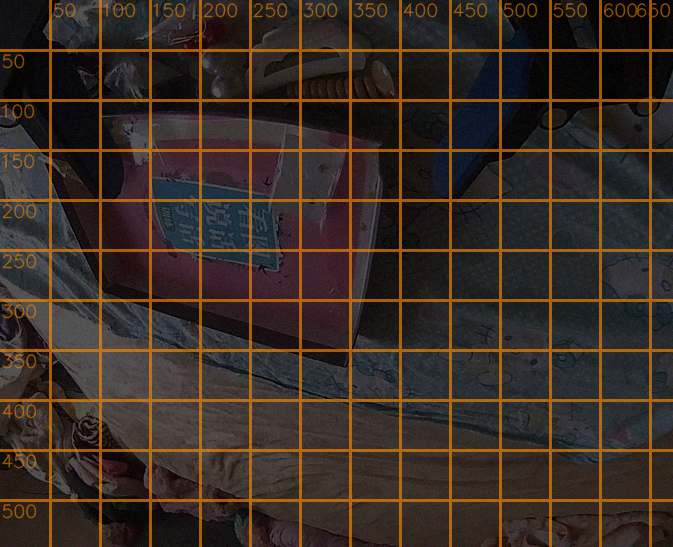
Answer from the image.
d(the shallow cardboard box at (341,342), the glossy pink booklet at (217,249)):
5.8 inches
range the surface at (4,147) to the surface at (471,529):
46.4 inches
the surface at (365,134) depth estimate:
7.9 inches
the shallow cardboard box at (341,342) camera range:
14.3 inches
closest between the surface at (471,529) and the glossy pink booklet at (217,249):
the glossy pink booklet at (217,249)
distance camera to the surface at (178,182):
11.7 inches
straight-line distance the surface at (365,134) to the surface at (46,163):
11.5 inches
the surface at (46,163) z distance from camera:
10.6 inches
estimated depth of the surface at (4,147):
12.3 inches
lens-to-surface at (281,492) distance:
36.5 inches
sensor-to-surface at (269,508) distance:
45.8 inches
